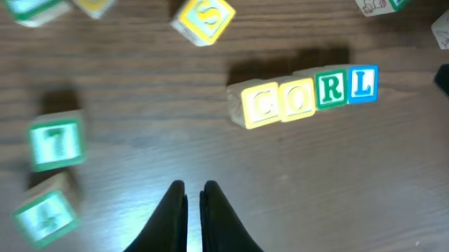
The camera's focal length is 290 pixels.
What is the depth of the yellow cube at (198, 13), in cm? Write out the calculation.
True size ≈ 3.1 cm
Opposite edges: (185, 3), (222, 31)
Size in pixels = sqrt((222 - 185)^2 + (31 - 3)^2) = 46 px
Depth = focal length * true size / size in pixels = 290 * 3.1 / 46 = 19.5 cm
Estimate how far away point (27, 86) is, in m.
0.20
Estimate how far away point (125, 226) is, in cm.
22.7
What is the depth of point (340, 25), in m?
0.26
